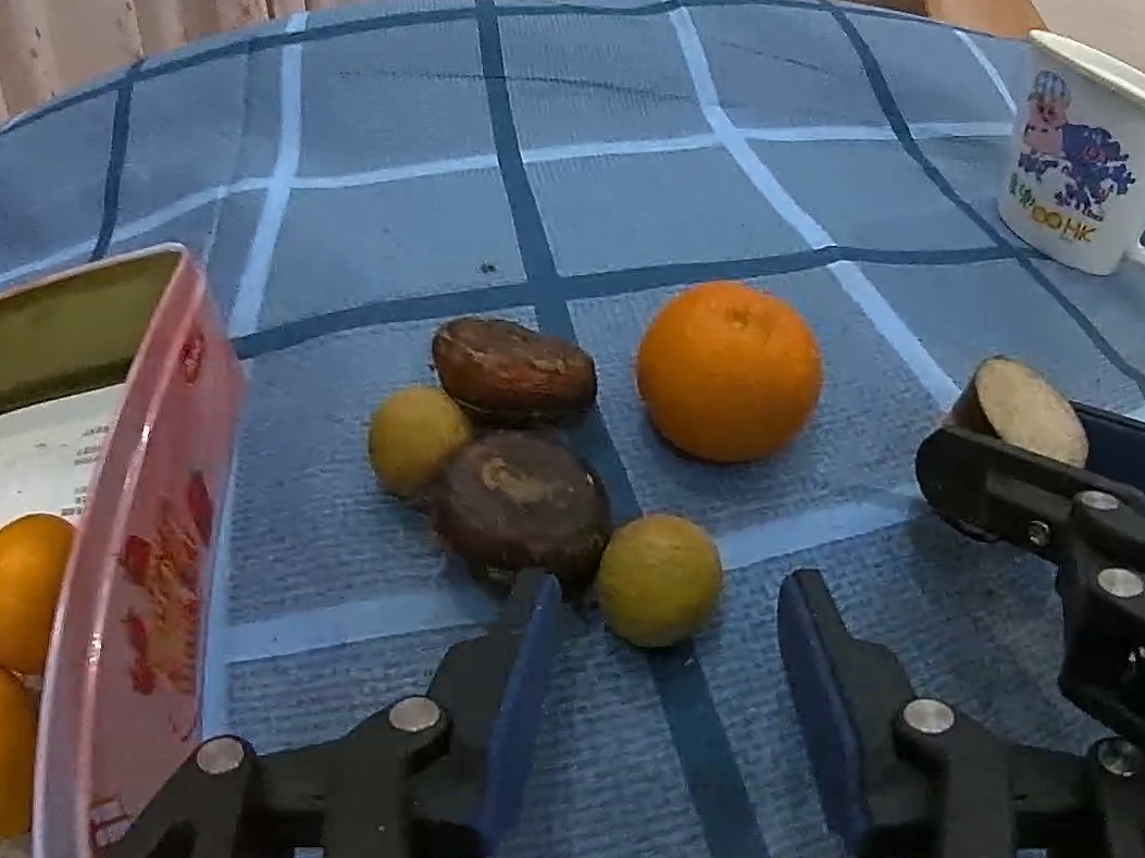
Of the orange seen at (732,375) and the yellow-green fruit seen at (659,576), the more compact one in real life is the yellow-green fruit.
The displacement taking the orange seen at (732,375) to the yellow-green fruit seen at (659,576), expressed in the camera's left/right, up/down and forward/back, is 0.016 m left, 0.039 m down and 0.029 m back.
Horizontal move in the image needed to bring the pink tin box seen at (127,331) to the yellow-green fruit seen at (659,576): right.
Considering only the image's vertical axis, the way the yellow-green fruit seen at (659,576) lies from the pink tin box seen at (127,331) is down.
